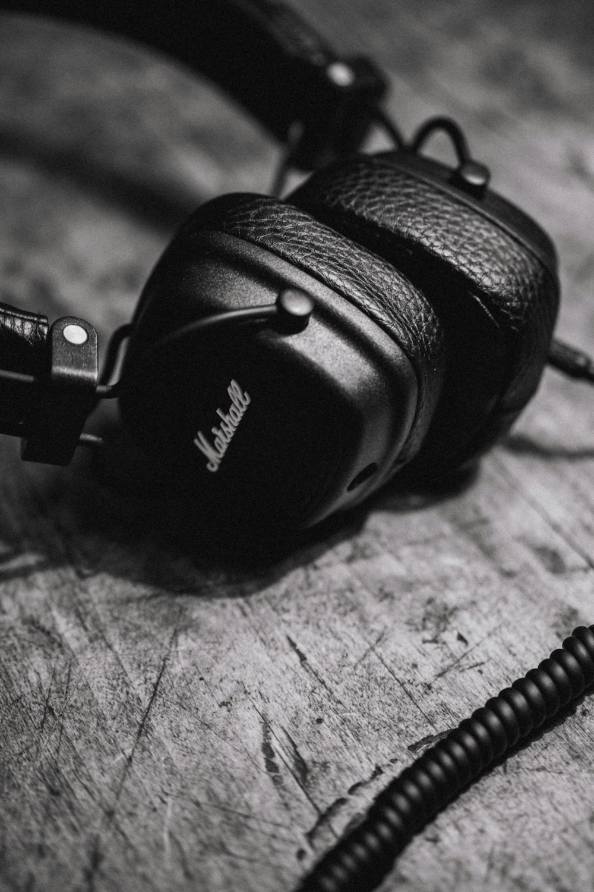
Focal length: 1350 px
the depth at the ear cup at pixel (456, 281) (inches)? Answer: It's 12.5 in away.
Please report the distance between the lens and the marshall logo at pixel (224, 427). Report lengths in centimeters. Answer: Looks like 30.8 cm.
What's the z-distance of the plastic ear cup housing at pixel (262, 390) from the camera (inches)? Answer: 11.8 in.
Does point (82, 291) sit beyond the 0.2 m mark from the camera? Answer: Yes
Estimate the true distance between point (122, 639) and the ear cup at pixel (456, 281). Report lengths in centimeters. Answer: Roughly 11.7 cm.
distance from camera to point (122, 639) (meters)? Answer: Around 0.325 m.
